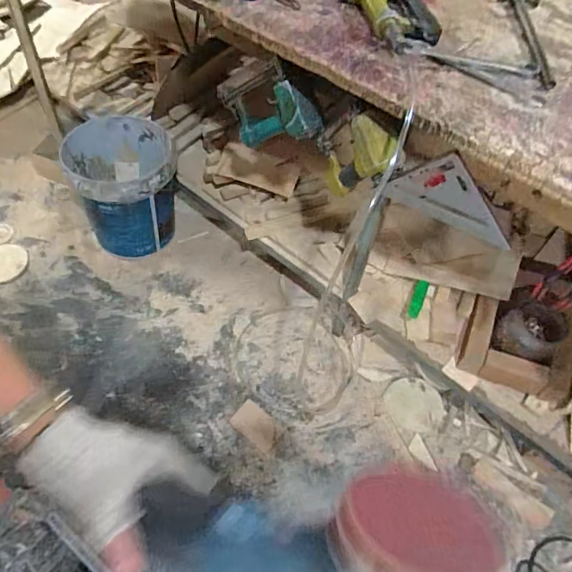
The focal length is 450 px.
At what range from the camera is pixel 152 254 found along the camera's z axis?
4.421 ft

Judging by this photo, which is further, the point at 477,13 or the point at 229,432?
the point at 229,432

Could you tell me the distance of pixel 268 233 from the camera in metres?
1.203

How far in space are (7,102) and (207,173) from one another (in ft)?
2.836

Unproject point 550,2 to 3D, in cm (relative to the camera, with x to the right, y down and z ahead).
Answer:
(46.9, -50.3, 81.7)

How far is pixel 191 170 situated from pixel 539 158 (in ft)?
3.158

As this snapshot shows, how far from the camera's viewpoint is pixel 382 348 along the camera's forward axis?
1245 millimetres

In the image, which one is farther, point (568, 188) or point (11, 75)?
point (11, 75)

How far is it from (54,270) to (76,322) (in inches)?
7.79

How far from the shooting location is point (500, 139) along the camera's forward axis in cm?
59.0

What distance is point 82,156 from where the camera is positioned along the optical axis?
125.8 cm

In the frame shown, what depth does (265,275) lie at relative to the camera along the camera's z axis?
1358mm

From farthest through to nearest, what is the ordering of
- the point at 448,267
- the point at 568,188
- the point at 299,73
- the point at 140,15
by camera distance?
the point at 140,15, the point at 448,267, the point at 299,73, the point at 568,188

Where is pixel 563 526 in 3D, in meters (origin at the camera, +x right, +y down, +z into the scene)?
(0.620, 0.537, 1.036)

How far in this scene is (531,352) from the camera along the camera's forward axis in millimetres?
943

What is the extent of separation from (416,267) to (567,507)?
64.0 centimetres

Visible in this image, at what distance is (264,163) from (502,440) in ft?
3.041

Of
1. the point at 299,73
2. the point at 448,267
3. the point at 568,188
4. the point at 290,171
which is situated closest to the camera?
the point at 568,188

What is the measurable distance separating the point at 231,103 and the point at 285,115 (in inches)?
6.07

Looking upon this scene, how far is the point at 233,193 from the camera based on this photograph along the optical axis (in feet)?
4.126

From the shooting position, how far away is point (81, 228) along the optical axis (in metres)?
1.400

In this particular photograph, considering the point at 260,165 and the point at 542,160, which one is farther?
the point at 260,165

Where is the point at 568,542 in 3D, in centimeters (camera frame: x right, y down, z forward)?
(61.9, 56.4, 101.8)
